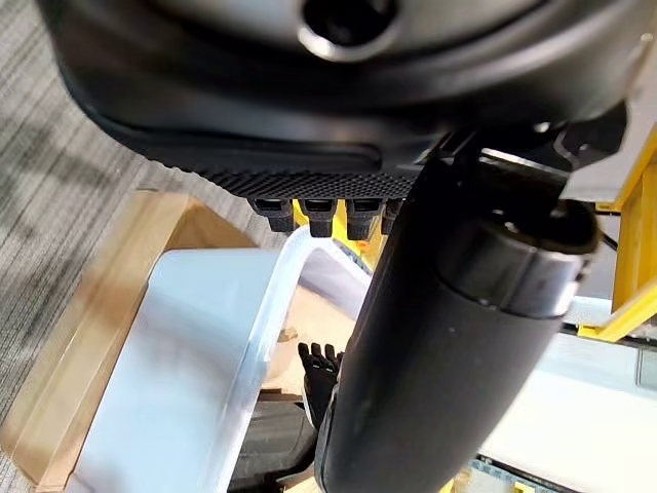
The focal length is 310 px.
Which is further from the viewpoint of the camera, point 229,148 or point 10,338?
point 10,338

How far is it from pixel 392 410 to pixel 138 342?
19.96 inches

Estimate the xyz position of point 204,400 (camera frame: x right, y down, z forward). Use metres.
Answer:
(-0.156, 0.152, 0.348)

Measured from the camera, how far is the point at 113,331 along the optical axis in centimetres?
47.2

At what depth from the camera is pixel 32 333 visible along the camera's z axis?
50.7 cm

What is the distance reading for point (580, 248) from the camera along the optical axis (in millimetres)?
48

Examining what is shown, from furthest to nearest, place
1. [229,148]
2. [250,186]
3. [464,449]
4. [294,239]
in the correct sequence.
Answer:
[294,239] > [250,186] > [464,449] > [229,148]

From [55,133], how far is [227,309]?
441mm

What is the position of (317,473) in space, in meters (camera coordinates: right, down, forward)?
(-0.009, 0.073, 0.109)

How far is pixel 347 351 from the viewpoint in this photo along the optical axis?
8.2 centimetres

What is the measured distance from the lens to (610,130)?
4.7cm

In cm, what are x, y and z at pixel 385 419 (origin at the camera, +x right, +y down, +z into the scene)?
(0.9, 3.6, 7.2)

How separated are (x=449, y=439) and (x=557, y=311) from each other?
1.50 inches

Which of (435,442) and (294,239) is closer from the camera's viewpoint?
(435,442)

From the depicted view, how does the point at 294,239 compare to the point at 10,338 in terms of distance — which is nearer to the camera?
the point at 294,239

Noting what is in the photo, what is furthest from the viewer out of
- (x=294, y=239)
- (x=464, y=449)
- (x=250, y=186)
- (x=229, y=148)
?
(x=294, y=239)

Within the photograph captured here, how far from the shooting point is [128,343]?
0.470m

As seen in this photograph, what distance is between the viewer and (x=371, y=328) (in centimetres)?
6.9

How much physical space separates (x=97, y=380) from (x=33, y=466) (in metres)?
0.135

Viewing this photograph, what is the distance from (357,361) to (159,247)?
0.543m

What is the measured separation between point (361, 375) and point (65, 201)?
67.1 centimetres

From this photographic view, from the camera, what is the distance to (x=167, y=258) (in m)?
0.505

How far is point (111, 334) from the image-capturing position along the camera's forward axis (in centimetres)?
47.2
